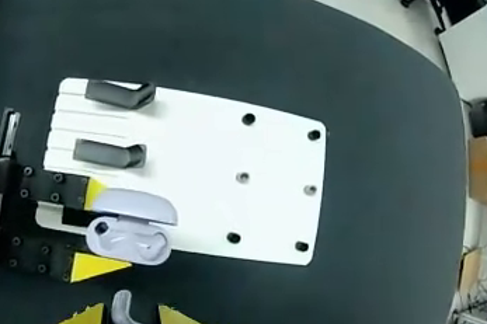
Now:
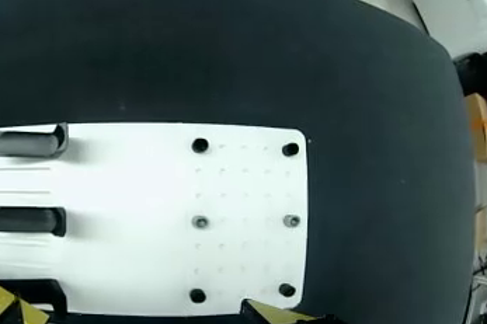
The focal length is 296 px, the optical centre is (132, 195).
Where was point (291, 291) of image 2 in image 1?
[304, 247]
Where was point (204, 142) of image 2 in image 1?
[252, 117]
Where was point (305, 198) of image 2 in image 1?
[321, 175]
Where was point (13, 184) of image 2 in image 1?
[92, 126]
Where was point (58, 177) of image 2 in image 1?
[133, 125]
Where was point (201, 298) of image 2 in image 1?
[236, 239]
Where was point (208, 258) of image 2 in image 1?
[245, 208]
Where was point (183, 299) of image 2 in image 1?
[221, 239]
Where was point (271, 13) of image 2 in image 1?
[310, 29]
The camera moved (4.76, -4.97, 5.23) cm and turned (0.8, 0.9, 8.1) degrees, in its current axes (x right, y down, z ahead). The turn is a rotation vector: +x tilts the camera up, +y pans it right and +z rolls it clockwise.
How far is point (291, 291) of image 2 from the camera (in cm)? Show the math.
Same point in image 1: (304, 247)
Lens distortion: too large to triangulate
Depth by eye ~ 21.8 cm
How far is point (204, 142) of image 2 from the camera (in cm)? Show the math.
Same point in image 1: (252, 117)
Lens distortion: too large to triangulate
Depth by eye ~ 22.1 cm
